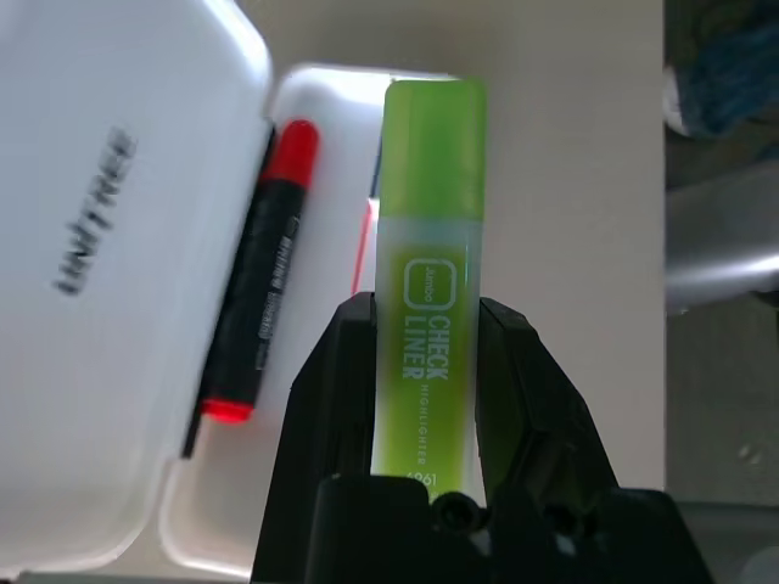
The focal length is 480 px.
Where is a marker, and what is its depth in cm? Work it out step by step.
Location: (258, 286)
Endpoints: (221, 421), (297, 120)
Span in the image = √((297 - 221)² + (421 - 120)²) = 310 px
True span ≈ 12.5 cm
Depth = focal length · true span / span in the image = 480 · 12.5 / 310 = 19.4 cm
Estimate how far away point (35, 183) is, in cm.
12.9
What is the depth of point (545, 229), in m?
0.20
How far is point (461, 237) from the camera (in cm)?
10.9
